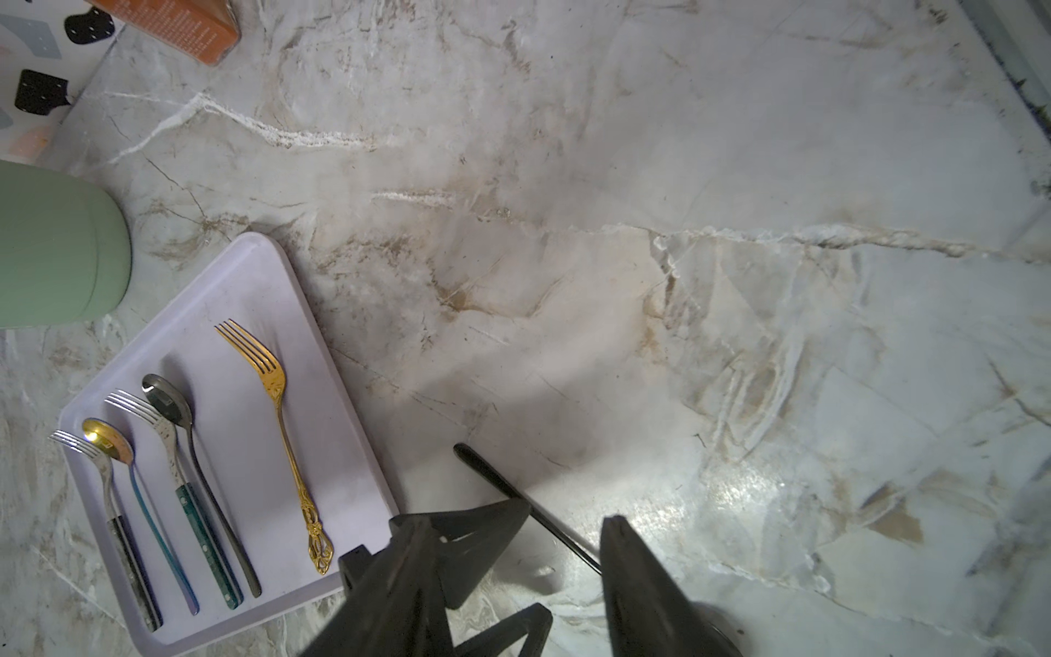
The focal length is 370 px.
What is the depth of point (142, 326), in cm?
36.4
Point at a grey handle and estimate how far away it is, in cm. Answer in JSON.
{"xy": [118, 525], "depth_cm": 38.1}
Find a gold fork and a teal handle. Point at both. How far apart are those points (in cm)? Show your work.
Gold fork: pixel (242, 340), depth ≈ 31.4 cm
Teal handle: pixel (202, 530), depth ≈ 33.7 cm
Difference across the image ≈ 17.2 cm
Depth difference = 33.7 − 31.4 = 2.3 cm
Straight-line distance = √(difference across the image² + depth difference²) = √(17.2² + 2.3²) = 17.4 cm
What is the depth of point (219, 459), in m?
0.335
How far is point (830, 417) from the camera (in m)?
0.187
